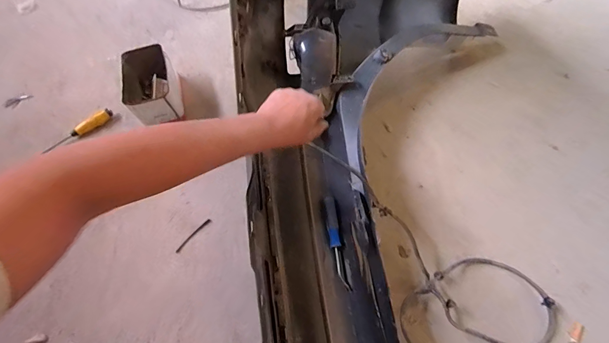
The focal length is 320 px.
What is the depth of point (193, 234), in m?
0.679
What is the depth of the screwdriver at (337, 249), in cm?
62.6
